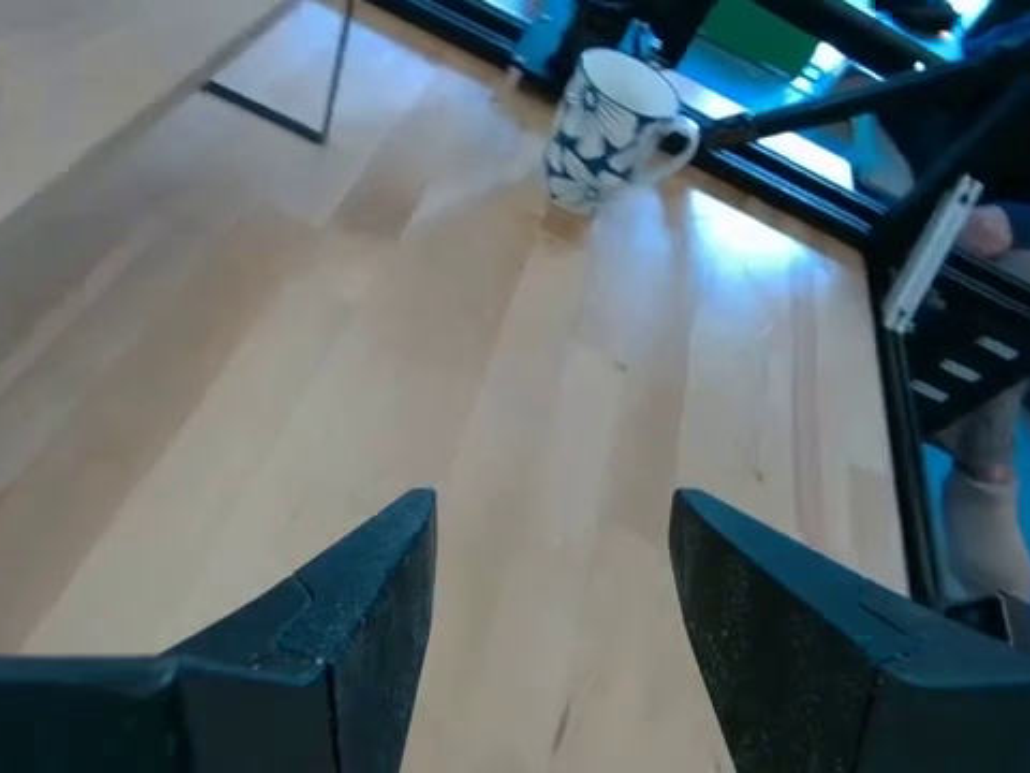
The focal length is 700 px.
How wide must the gripper open to fit around the patterned mug at pixel (621,104)? No need to be exact. Say it as you would aloud. five inches
What's the camera depth reading for the patterned mug at pixel (621,104)? No need to be exact. Say it as you would aloud. twenty inches
